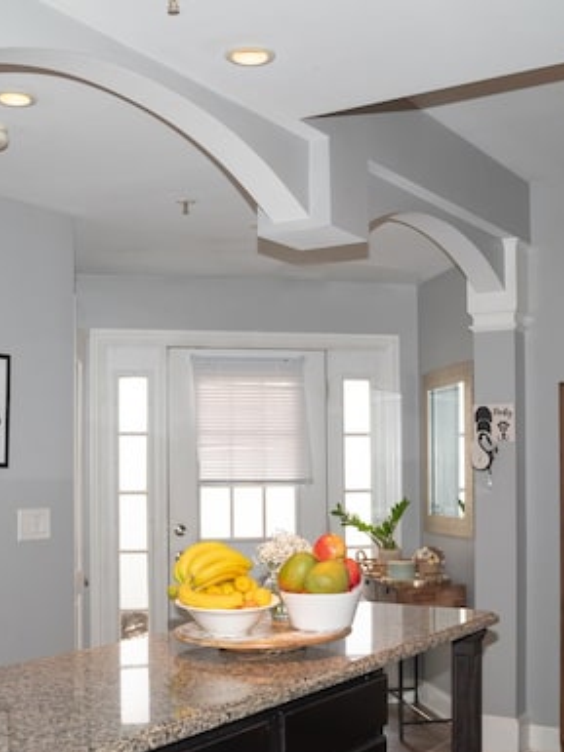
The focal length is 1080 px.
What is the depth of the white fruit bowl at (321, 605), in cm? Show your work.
Edges: (282, 603), (361, 596)
True span ≈ 20.0 cm
Span in pixels = √((361 − 282)² + (603 − 596)²) = 79 px
Depth = focal length × true span ÷ span in pixels = 1080 × 20.0 ÷ 79 = 273.4 cm
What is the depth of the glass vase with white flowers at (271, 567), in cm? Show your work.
Edges: (304, 537), (274, 617)
True span ≈ 22.6 cm
Span in pixels = √((304 − 274)² + (617 − 537)²) = 85 px
Depth = focal length × true span ÷ span in pixels = 1080 × 22.6 ÷ 85 = 287.2 cm
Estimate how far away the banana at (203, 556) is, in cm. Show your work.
Edges: (173, 578), (223, 543)
True span ≈ 15.3 cm
Span in pixels = √((223 − 173)² + (578 − 543)²) = 61 px
Depth = focal length × true span ÷ span in pixels = 1080 × 15.3 ÷ 61 = 270.9 cm
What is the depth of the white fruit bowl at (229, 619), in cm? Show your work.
Edges: (179, 607), (278, 601)
True span ≈ 24.1 cm
Span in pixels = √((278 − 179)² + (607 − 601)²) = 99 px
Depth = focal length × true span ÷ span in pixels = 1080 × 24.1 ÷ 99 = 262.9 cm
